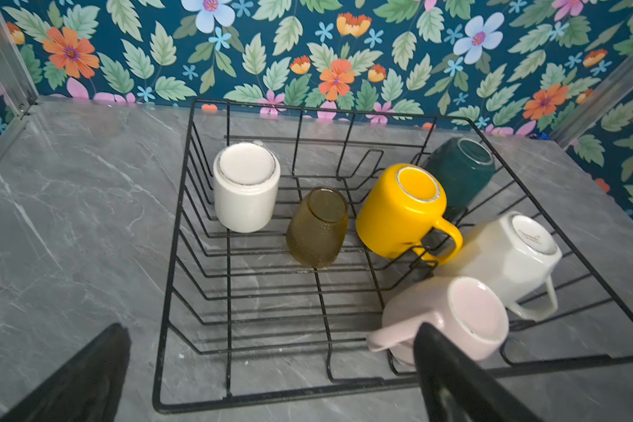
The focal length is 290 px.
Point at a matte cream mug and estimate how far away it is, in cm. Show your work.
Pixel: (244, 186)
Endpoints: (246, 142), (246, 232)
Size in the image = 232 − 142 = 90 px
True size ≈ 11.0 cm
Depth = focal length × true size / size in the image = 290 × 11.0 / 90 = 35.4 cm
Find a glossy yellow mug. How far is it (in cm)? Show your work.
Pixel: (400, 209)
Endpoints: (393, 259), (438, 180)
Size in the image = √((438 − 393)² + (259 − 180)²) = 91 px
True size ≈ 11.0 cm
Depth = focal length × true size / size in the image = 290 × 11.0 / 91 = 35.1 cm
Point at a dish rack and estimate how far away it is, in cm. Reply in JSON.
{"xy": [261, 284], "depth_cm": 36.4}
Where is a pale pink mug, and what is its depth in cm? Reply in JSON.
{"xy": [453, 317], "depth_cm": 24.3}
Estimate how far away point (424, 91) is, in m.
0.62
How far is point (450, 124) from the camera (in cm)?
67.9
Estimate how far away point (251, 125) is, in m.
0.57
